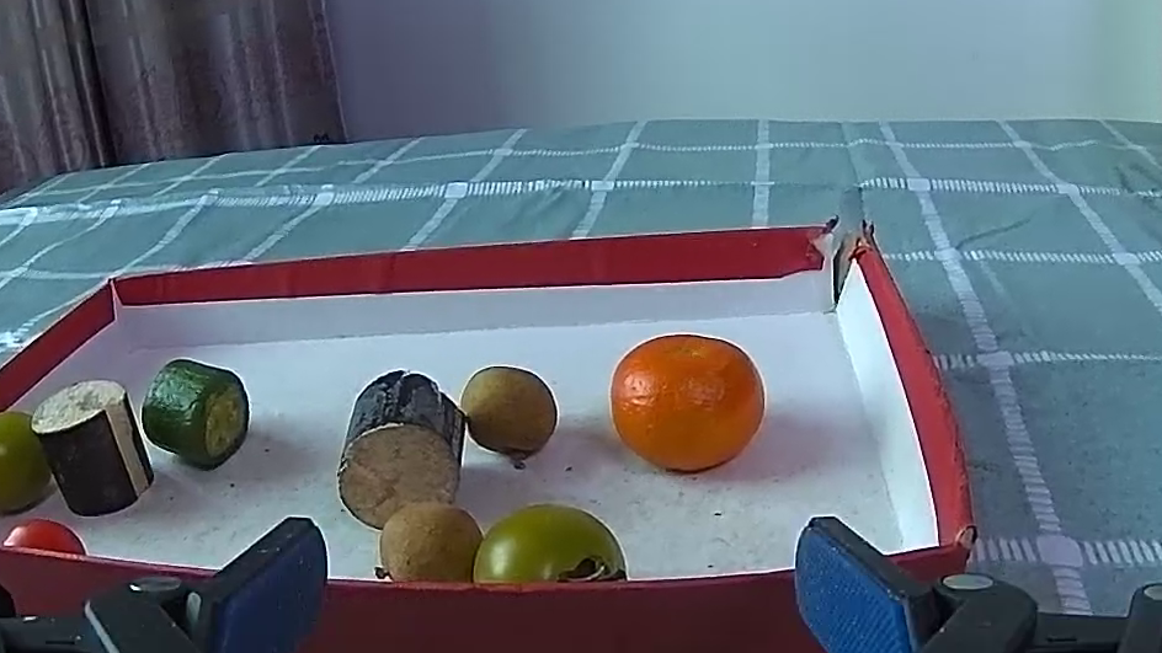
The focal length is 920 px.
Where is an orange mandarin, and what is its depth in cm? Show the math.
Pixel: (687, 401)
Edge pixels: (609, 403), (766, 403)
Span in the image = 766 − 609 = 157 px
Real span ≈ 4.5 cm
Distance = focal length × real span ÷ span in the image = 920 × 4.5 ÷ 157 = 26.4 cm
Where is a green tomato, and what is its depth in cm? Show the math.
Pixel: (549, 546)
Edge pixels: (477, 548), (617, 539)
Span in the image = √((617 − 477)² + (548 − 539)²) = 140 px
Real span ≈ 3.2 cm
Distance = focal length × real span ÷ span in the image = 920 × 3.2 ÷ 140 = 21.0 cm
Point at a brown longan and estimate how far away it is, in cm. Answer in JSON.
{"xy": [428, 542], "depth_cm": 21.7}
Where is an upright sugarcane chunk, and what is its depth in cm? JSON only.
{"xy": [94, 448], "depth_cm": 26.0}
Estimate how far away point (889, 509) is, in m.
0.237
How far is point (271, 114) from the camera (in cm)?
136.7
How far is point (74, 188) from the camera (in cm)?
72.7
